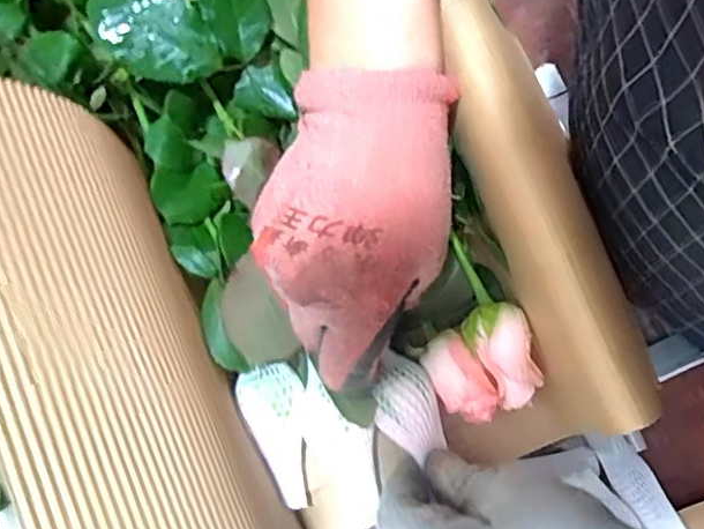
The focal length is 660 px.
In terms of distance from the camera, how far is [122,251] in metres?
0.302

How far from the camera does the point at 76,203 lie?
0.965 ft

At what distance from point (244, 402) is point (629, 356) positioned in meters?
0.176

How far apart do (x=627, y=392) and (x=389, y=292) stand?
10.2 cm

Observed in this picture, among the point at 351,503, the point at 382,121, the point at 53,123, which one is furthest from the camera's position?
the point at 351,503

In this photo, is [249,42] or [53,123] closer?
[53,123]

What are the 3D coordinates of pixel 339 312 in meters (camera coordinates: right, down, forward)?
(-0.004, 0.019, 0.259)

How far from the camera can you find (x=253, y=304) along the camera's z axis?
31.2 cm

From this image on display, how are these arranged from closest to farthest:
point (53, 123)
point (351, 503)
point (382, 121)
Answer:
1. point (382, 121)
2. point (53, 123)
3. point (351, 503)

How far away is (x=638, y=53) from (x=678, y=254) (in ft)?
0.268

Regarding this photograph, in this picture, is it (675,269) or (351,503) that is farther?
(351,503)

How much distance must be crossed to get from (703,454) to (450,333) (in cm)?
21.2

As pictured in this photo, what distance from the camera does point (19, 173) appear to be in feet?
0.914

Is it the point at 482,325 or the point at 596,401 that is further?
the point at 482,325

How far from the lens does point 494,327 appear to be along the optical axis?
0.978ft

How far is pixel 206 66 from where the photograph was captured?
340 mm

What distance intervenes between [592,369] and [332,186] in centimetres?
12.9

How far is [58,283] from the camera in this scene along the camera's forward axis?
281 millimetres

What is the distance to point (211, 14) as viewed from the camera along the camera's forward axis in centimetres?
33.6

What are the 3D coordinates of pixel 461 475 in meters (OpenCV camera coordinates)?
(0.048, 0.092, 0.282)

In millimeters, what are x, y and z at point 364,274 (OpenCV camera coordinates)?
(6, 4, 256)

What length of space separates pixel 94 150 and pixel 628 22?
0.720 feet

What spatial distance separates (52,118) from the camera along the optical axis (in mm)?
288
